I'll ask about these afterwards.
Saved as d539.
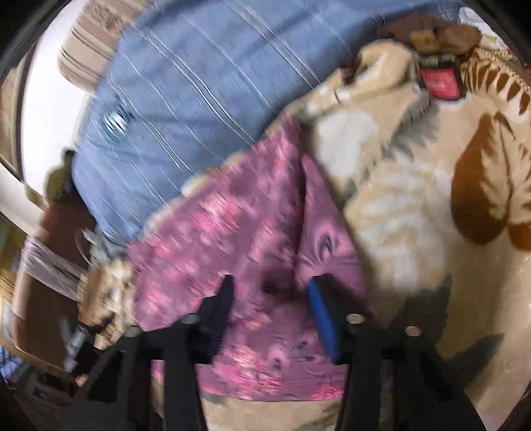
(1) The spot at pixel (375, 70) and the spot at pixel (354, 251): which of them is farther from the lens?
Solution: The spot at pixel (375, 70).
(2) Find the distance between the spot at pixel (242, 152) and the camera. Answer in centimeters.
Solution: 35.1 cm.
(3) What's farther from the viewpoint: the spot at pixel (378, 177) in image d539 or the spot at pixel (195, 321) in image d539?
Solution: The spot at pixel (378, 177) in image d539.
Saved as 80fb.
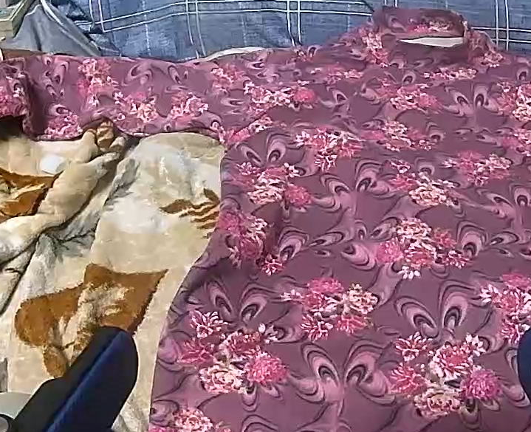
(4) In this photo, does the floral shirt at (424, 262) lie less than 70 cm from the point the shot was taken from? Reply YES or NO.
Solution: YES.
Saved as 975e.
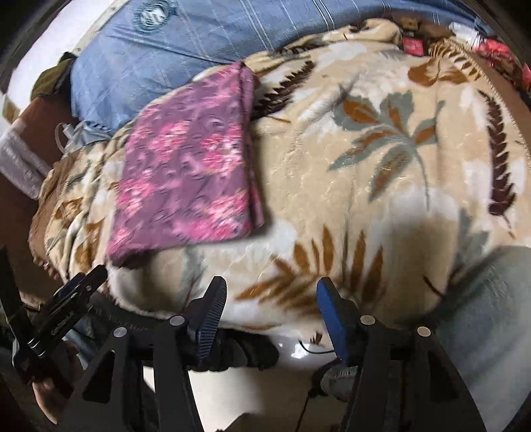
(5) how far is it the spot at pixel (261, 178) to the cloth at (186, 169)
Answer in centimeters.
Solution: 8.0 cm.
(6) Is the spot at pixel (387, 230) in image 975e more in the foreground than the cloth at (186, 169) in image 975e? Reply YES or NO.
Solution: YES.
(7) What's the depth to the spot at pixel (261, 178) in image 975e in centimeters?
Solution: 18.5 cm.
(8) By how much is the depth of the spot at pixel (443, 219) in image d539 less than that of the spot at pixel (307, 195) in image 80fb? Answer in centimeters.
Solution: 29.3 cm.
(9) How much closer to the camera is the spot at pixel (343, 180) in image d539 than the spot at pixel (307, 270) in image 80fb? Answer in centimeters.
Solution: 16.5 cm.
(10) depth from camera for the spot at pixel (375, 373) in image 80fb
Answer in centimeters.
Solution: 27.0 cm.
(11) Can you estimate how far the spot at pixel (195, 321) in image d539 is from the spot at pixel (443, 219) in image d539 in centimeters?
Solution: 15.7 cm.
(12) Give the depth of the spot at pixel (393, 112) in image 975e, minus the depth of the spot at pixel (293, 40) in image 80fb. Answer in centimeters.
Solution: -42.6 cm.
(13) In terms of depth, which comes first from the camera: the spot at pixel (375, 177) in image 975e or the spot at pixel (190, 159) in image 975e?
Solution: The spot at pixel (375, 177) in image 975e.
